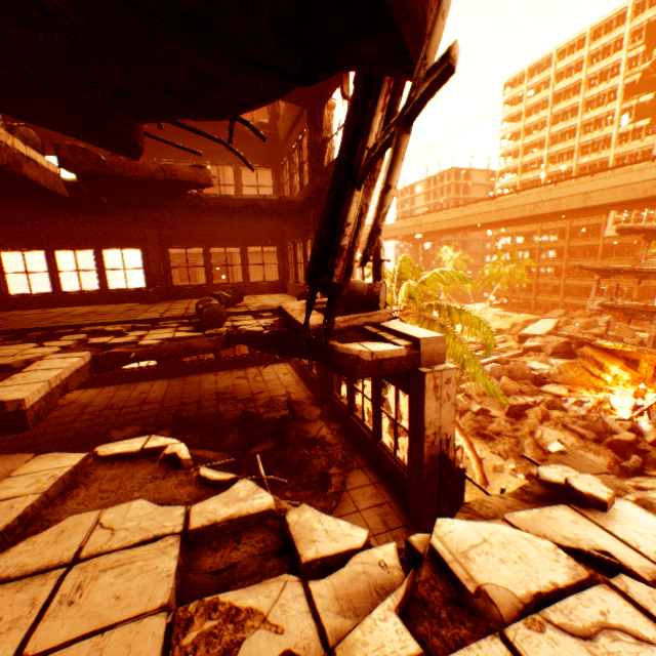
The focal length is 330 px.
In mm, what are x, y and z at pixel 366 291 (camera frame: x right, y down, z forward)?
(630, -596, 5375)

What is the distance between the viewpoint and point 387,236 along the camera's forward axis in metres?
72.6

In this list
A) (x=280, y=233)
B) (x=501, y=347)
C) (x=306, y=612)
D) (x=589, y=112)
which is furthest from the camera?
(x=589, y=112)

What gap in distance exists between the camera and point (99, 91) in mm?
1934

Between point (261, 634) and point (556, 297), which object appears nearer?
point (261, 634)

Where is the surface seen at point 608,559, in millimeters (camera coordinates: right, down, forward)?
(1342, 1107, 1570)

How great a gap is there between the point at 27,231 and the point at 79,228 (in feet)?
4.77

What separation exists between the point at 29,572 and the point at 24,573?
0.02 meters

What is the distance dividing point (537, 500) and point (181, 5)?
127 inches

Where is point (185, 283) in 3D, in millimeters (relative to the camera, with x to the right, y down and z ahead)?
(-10817, -3373, 24812)

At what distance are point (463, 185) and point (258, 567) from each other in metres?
86.8

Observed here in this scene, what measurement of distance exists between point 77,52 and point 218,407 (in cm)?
941

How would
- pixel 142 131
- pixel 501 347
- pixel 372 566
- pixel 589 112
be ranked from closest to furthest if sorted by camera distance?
pixel 372 566
pixel 142 131
pixel 501 347
pixel 589 112

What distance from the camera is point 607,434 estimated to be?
17188 millimetres

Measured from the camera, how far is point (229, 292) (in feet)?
31.6

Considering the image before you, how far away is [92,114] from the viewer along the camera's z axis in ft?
7.77

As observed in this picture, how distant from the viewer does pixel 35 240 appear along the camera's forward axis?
35.6 feet

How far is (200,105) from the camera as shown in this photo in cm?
180

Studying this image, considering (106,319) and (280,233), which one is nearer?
(106,319)

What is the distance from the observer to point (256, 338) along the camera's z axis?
20.7ft

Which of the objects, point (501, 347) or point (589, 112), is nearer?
point (501, 347)

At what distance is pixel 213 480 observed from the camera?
260cm

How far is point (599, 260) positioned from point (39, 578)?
63.5m
